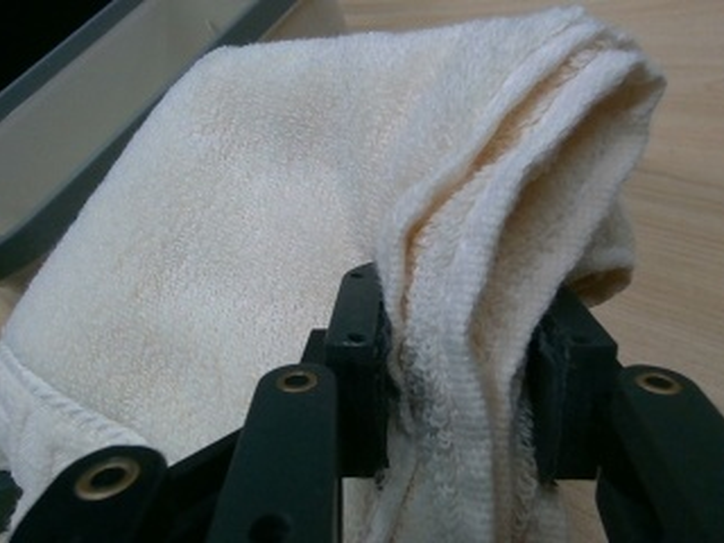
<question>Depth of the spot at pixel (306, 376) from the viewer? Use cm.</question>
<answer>7.1 centimetres.</answer>
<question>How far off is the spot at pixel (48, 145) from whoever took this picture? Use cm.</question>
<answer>37.2 centimetres.</answer>
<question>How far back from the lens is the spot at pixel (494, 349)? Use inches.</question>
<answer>2.8 inches.</answer>
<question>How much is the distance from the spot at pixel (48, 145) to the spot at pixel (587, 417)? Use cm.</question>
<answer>41.3 centimetres.</answer>
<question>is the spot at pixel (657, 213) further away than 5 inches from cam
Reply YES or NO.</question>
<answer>YES.</answer>
